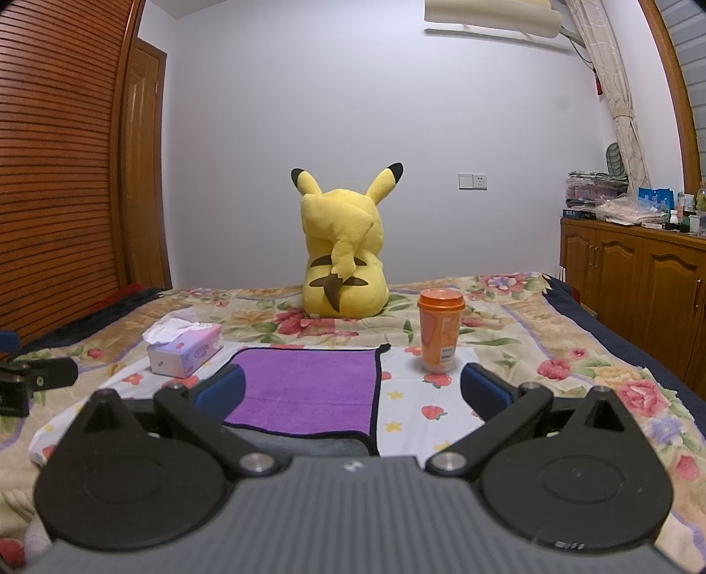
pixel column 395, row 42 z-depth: 1.54 metres
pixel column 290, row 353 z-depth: 0.63 metres
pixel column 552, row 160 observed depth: 1.61 metres
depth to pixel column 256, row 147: 1.76 metres
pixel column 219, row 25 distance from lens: 1.55 metres
